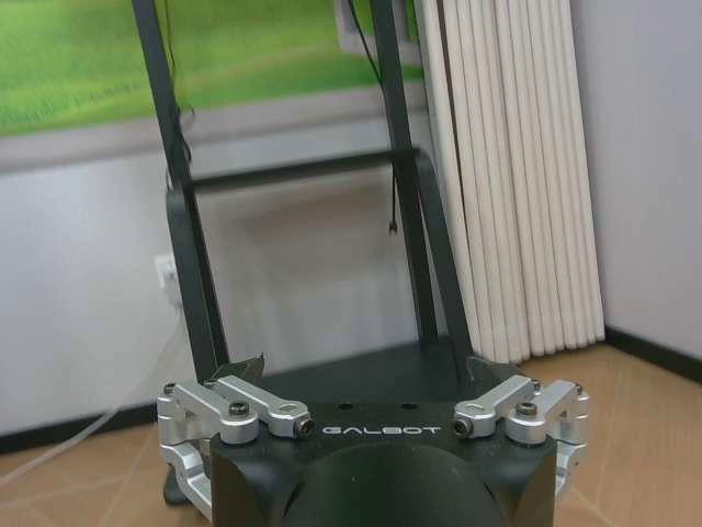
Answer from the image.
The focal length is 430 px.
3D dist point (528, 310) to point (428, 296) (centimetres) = 26
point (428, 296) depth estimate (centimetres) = 108
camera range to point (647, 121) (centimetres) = 91
